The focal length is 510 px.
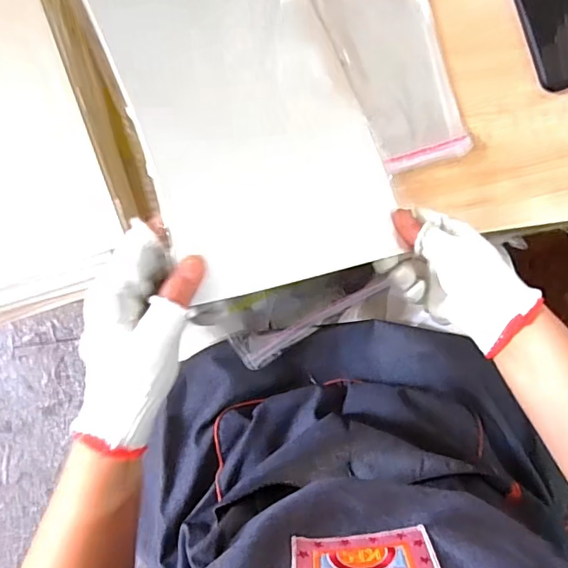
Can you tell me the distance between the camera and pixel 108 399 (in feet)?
1.03

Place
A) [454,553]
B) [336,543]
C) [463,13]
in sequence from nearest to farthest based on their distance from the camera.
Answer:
[454,553]
[336,543]
[463,13]

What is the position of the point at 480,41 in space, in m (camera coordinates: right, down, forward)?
(0.190, -0.223, 0.538)

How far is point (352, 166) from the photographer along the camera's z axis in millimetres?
458

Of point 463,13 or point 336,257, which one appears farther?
point 463,13

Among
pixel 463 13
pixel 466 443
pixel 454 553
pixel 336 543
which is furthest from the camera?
pixel 463 13

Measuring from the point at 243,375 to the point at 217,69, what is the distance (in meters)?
0.28

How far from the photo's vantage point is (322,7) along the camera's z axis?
1.767 ft

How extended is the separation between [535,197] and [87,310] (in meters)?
0.42

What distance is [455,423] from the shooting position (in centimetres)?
50.2

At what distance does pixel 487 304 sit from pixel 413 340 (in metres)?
0.14

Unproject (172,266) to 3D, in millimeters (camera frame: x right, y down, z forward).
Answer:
(-70, -7, 334)

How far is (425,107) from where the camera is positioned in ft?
1.72

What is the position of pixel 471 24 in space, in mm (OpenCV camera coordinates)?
(179, -237, 538)

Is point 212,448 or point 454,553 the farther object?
point 212,448

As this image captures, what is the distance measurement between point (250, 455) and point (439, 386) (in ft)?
0.70

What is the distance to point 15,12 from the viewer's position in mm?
438

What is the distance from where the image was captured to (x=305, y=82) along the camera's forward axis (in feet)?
1.54

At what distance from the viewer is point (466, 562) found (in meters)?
0.25

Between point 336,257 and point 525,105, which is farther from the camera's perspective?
point 525,105

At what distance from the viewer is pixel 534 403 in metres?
0.39

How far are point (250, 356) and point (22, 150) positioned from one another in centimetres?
27.3

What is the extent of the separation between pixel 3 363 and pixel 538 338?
4.425ft
